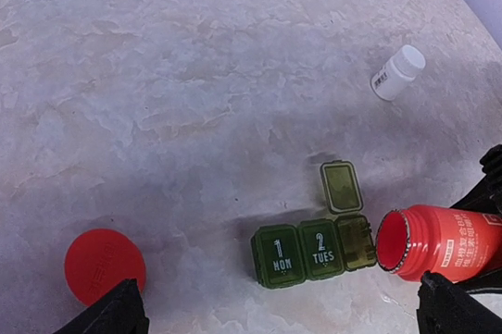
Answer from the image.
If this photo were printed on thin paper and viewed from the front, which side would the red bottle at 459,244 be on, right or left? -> right
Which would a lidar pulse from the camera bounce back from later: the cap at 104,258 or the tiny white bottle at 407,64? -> the tiny white bottle
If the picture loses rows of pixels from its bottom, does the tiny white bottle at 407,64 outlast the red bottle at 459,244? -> yes
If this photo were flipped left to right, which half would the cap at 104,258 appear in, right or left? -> right
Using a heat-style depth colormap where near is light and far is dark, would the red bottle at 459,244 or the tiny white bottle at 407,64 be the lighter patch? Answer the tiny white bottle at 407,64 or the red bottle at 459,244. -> the red bottle
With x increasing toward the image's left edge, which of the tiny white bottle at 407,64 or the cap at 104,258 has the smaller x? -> the tiny white bottle
